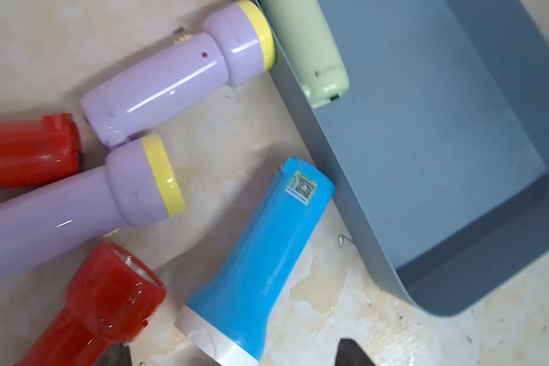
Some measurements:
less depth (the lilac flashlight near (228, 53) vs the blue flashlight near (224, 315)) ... blue flashlight
